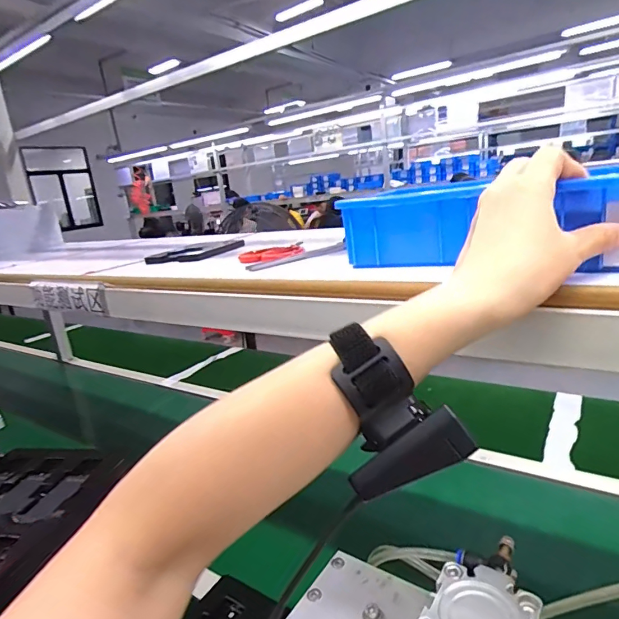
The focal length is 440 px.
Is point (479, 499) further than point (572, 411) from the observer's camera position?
No

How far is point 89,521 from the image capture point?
228 mm

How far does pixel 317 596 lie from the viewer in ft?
0.985

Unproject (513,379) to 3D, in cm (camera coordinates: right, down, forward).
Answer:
(77.1, 26.3, 167.1)

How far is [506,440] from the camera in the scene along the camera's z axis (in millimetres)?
871

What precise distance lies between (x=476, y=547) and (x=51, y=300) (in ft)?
2.388

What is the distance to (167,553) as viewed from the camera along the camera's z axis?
21.2cm

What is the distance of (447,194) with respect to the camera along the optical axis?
1.210 feet

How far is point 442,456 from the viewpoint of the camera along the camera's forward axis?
0.241 metres

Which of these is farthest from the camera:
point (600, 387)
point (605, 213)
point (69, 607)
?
point (600, 387)

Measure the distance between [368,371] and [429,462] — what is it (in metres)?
0.062

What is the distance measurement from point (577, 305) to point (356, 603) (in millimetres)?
241

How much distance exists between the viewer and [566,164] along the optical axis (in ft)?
0.947

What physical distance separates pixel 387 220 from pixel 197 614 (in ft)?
1.773

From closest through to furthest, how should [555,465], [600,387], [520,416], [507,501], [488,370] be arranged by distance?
[507,501]
[555,465]
[520,416]
[600,387]
[488,370]

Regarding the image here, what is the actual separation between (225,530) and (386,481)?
8.9 centimetres

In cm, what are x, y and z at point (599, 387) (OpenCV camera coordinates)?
(100.6, 27.2, 153.9)

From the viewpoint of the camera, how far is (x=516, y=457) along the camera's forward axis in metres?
0.826

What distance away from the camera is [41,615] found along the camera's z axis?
0.193 meters

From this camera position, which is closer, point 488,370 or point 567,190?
point 567,190

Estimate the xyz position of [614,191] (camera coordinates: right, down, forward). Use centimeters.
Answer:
(19.6, -7.6, 28.5)

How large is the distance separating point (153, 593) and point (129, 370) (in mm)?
1630

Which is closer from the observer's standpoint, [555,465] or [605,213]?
[605,213]
